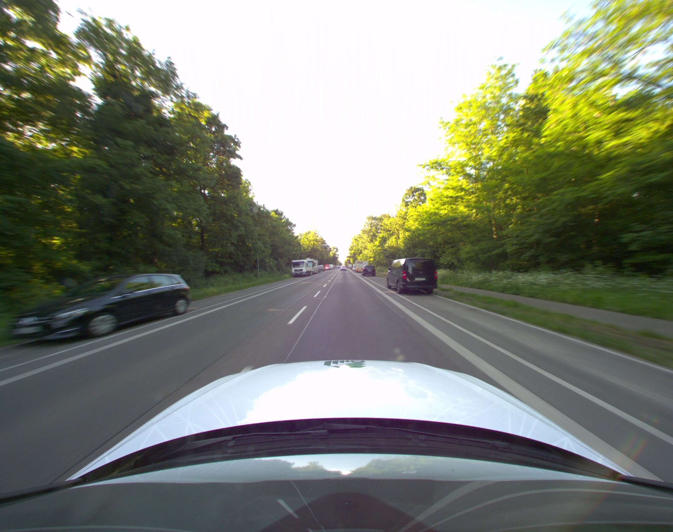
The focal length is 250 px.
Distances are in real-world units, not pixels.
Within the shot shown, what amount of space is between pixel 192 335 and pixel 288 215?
238 ft

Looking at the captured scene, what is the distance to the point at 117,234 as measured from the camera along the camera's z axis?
15.9 meters

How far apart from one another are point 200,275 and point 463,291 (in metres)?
20.5

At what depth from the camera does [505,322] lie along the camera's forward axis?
6604 mm

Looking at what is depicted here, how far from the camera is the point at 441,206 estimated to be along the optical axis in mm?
24256

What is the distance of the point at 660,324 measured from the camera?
20.8 feet

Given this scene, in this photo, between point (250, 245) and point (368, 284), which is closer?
point (368, 284)

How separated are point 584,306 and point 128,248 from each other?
2339 centimetres

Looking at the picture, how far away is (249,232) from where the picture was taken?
114 ft

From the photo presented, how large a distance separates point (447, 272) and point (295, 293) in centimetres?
1547

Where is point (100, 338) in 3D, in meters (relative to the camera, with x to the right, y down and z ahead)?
(-5.87, 1.77, 6.14)

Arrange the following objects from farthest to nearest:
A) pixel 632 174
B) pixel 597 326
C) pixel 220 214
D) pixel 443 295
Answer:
1. pixel 220 214
2. pixel 443 295
3. pixel 632 174
4. pixel 597 326

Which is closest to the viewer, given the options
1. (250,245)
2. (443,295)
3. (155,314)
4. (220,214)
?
(155,314)

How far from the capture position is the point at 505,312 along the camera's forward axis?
25.8ft

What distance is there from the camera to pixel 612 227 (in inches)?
429

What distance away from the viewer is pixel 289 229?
232ft

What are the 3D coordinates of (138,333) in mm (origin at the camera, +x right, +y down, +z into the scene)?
(-5218, 1750, 6466)

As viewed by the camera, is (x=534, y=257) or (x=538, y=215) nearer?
(x=538, y=215)

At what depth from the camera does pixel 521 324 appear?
6423 millimetres

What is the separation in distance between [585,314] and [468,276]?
10.2m

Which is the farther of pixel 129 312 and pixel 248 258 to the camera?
pixel 248 258

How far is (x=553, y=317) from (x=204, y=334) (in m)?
9.41

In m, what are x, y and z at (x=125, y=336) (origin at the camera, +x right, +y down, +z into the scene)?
(-5.39, 1.77, 6.29)
